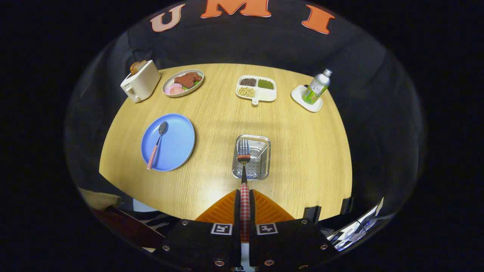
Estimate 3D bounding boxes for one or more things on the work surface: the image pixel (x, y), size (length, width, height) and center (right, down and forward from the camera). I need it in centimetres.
- blue plate: [175, 147], [21.2, 20.3, 2.0], [-24.1, 1.5, 34.3] cm

